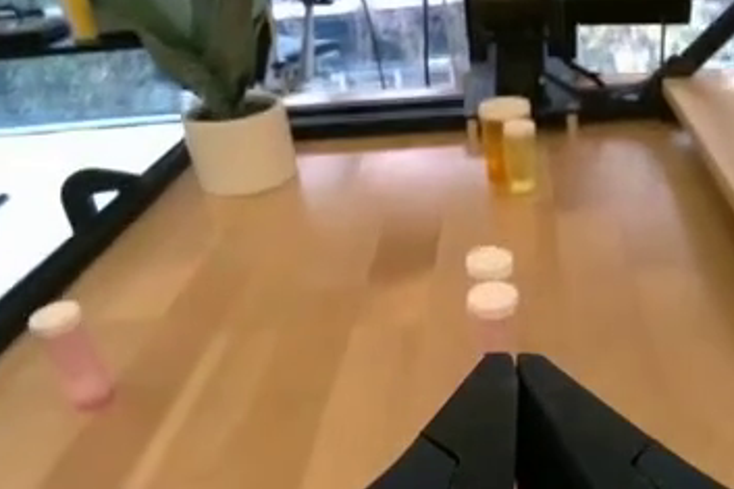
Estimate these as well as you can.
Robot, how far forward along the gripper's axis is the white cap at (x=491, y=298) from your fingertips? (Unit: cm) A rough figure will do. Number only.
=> 23
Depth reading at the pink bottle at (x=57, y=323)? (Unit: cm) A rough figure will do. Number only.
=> 37
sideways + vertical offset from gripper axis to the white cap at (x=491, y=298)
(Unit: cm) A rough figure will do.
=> right by 1, down by 8
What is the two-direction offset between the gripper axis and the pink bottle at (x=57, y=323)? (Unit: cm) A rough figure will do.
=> left by 23, down by 10
